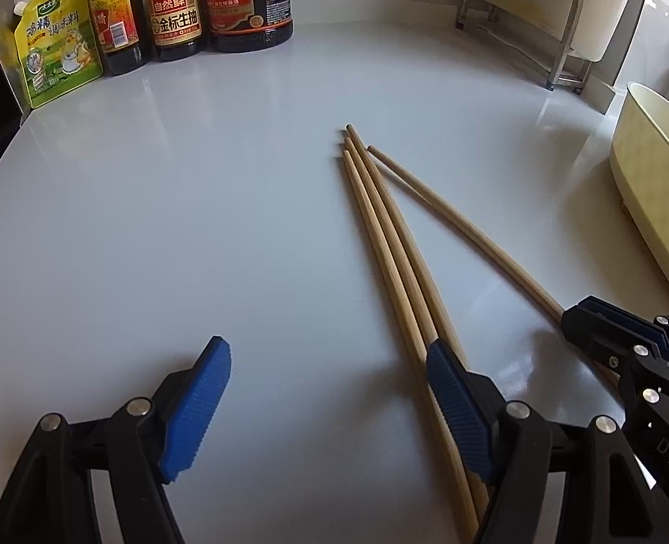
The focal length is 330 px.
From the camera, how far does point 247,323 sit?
0.462ft

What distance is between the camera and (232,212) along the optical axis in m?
0.17

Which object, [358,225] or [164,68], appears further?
[164,68]

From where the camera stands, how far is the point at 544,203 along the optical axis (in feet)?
0.63

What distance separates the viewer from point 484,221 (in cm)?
17.9

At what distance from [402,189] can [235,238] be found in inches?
3.93

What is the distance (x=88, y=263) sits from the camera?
6.00 inches

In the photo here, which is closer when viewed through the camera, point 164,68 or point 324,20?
point 164,68

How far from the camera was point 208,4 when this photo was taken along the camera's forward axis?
258 mm

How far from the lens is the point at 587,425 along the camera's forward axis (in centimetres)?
11.5

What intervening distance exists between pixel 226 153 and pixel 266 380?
14.9cm

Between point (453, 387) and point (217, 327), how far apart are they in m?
0.10

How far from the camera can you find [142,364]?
4.99 inches

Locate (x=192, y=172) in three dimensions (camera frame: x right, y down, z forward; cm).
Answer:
(-9.1, -6.3, 19.2)

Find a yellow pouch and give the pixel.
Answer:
(57, 37)

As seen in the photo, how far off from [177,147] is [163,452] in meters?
0.21

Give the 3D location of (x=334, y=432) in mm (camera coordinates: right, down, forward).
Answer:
(0, 62, 118)

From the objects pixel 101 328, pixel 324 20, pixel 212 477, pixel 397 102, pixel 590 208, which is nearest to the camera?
pixel 212 477
